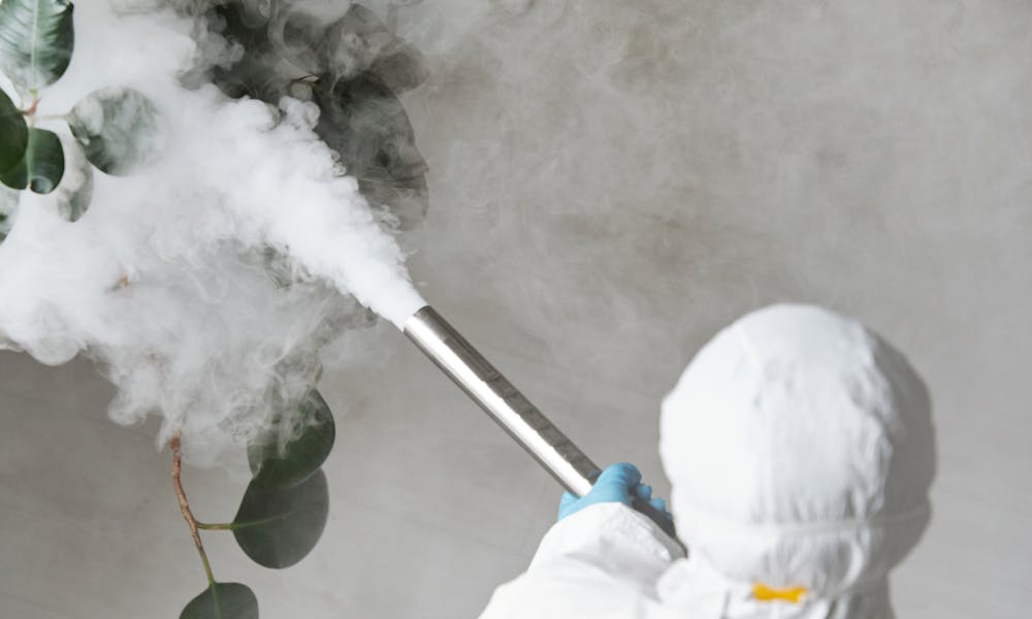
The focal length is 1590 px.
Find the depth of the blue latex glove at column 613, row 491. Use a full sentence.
The depth of the blue latex glove at column 613, row 491 is 1.53 metres.
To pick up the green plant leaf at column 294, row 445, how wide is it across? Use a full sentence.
The true width of the green plant leaf at column 294, row 445 is 0.08 metres.
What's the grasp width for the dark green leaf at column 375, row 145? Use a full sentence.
The real-world width of the dark green leaf at column 375, row 145 is close to 0.10 metres.
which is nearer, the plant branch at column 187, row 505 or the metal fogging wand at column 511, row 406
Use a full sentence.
In this photo, of the plant branch at column 187, row 505 and the metal fogging wand at column 511, row 406, the one closer to the camera is the metal fogging wand.
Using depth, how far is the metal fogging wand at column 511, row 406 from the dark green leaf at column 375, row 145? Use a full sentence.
distance from the metal fogging wand at column 511, row 406 to the dark green leaf at column 375, row 145 is roughly 0.58 metres
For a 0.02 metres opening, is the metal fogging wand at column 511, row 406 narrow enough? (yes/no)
no
